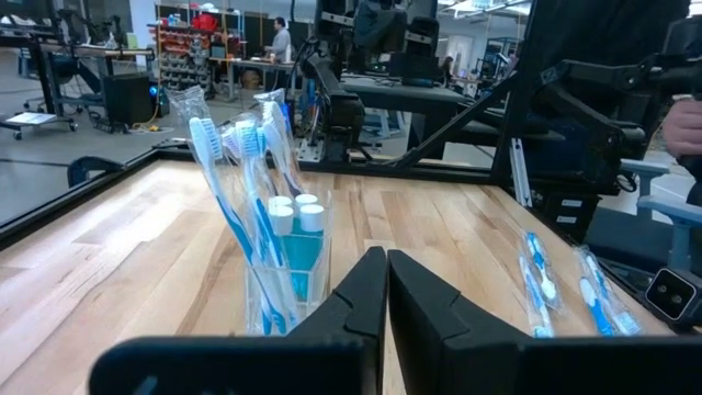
Across and up/down, how far is the toothbrush at x=205, y=138 from where the TCP is pointing?
Left by 10.9 centimeters / up by 1.5 centimeters
i need the depth for the toothbrush at x=205, y=138
23.4 centimeters
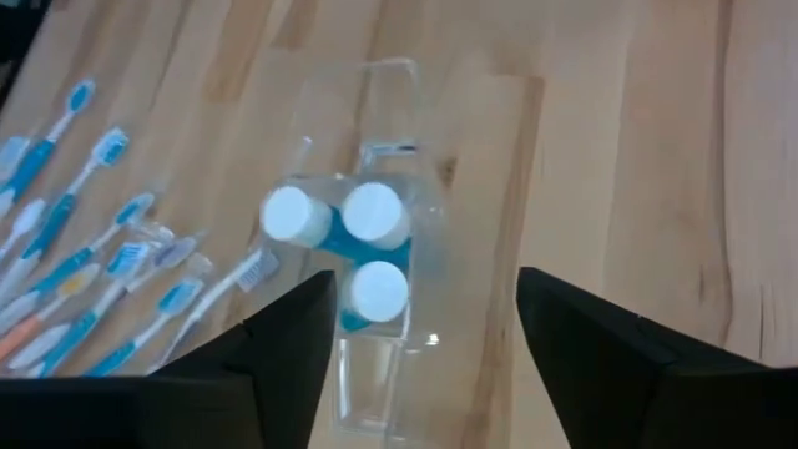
i need the depth for the blue-and-white toothbrush at x=112, y=144
33.2 centimeters
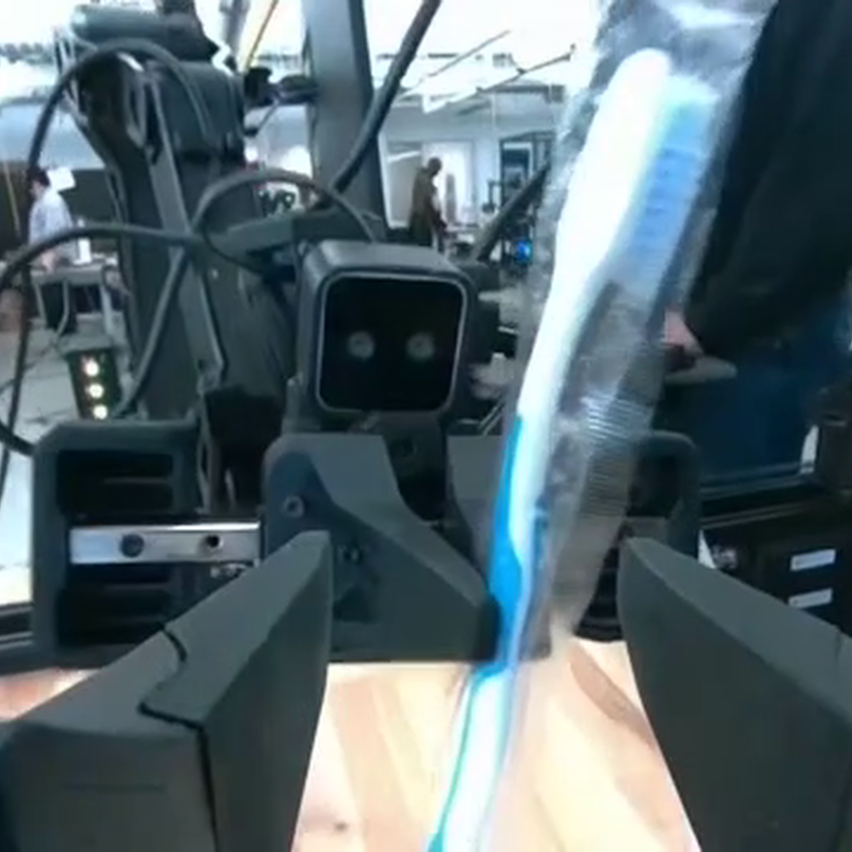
i need the depth for the toothbrush at x=640, y=166
12.5 centimeters
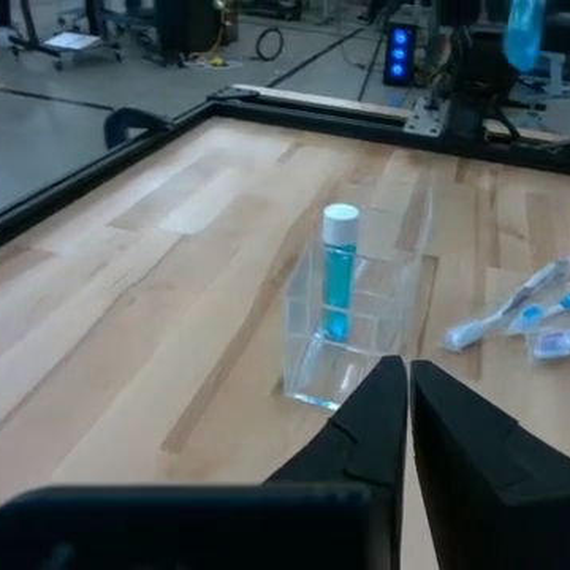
i need the depth for the white cap at x=341, y=222
31.0 centimeters
